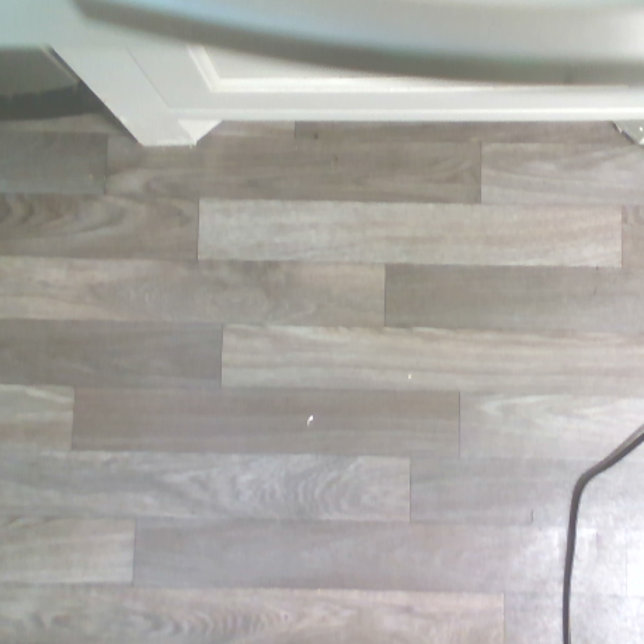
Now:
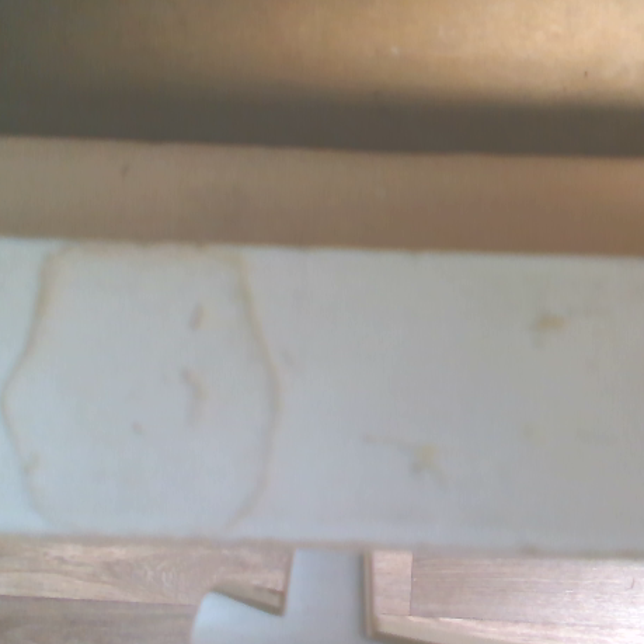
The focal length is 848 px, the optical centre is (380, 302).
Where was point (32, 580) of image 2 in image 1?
[18, 303]
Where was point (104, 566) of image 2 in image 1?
[88, 289]
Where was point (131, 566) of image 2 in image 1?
[114, 288]
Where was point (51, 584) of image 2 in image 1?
[36, 307]
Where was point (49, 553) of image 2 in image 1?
[34, 278]
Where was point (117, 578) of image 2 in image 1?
[101, 300]
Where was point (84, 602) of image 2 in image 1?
[70, 323]
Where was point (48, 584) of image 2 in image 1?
[34, 307]
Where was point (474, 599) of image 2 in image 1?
[444, 311]
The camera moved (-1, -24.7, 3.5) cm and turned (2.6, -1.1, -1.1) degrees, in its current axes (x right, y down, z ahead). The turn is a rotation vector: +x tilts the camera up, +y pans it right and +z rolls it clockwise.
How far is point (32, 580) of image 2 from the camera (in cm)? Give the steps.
In image 1: (18, 303)
Lens distortion: small
Without the rotation = (18, 303) rotated by (-2.6, 1.1, 1.1) degrees = (36, 335)
Shift in y = 335 − 580 = -245 px
Pixels from centre = 335 − 302 = 33 px
Depth = (focal length × move down − pixels from centre × move ahead) ÷ shift = (848 × (-24.7) − 33 × 3.5) ÷ (-245) = (-20945.6 − 115.5) ÷ (-245) = -21061.1 ÷ (-245) = 86.0 cm
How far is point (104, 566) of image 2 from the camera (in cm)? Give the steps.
In image 1: (88, 289)
Lens distortion: small
Without the rotation = (88, 289) rotated by (-2.6, 1.1, 1.1) degrees = (106, 322)
Shift in y = 322 − 566 = -244 px
Pixels from centre = 322 − 302 = 20 px
Depth = (focal length × move down − pixels from centre × move ahead) ÷ shift = (848 × (-24.7) − 20 × 3.5) ÷ (-244) = (-20945.6 − 70) ÷ (-244) = -21015.6 ÷ (-244) = 86.1 cm
